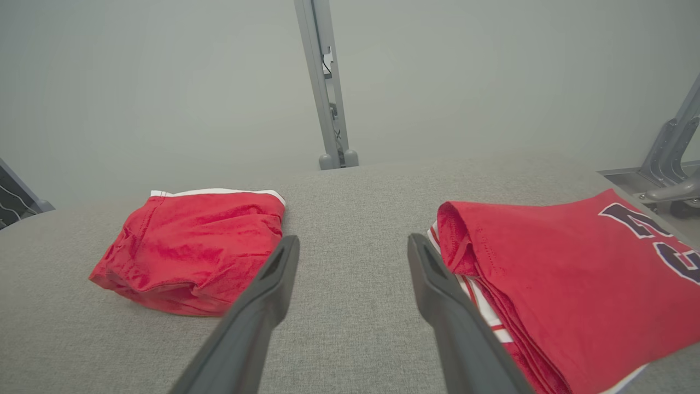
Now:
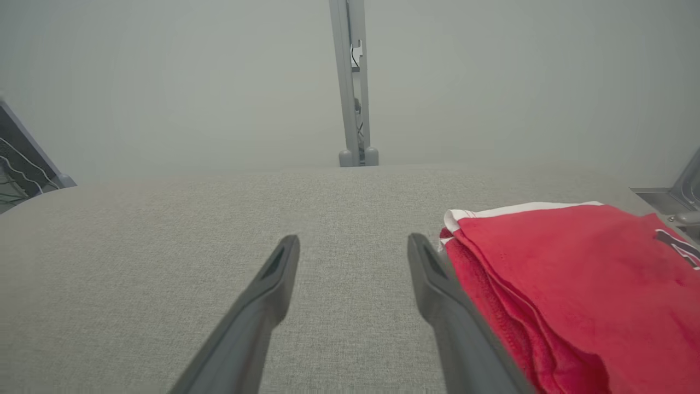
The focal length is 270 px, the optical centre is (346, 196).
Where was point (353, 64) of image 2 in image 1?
[325, 71]
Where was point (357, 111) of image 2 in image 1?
[334, 117]
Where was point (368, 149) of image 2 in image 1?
[347, 151]
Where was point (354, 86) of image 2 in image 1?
[328, 92]
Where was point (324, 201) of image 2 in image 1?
[303, 203]
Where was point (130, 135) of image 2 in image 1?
[108, 154]
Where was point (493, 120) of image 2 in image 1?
[465, 115]
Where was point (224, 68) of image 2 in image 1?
[198, 81]
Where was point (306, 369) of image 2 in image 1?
[289, 362]
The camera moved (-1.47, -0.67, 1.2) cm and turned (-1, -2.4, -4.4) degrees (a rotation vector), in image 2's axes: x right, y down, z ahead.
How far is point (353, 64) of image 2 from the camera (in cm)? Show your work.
Match in image 1: (325, 71)
Lens distortion: small
Corrected for the turn = (325, 71) rotated by (1, 2.4, 4.4) degrees = (346, 65)
Disparity in x = 346 - 353 = -7 px, too small to triangulate
Depth ≈ 63.5 cm
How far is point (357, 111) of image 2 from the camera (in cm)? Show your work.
Match in image 1: (334, 117)
Lens distortion: small
Corrected for the turn = (334, 117) rotated by (1, 2.4, 4.4) degrees = (352, 112)
Disparity in x = 352 - 357 = -5 px, too small to triangulate
Depth ≈ 70.7 cm
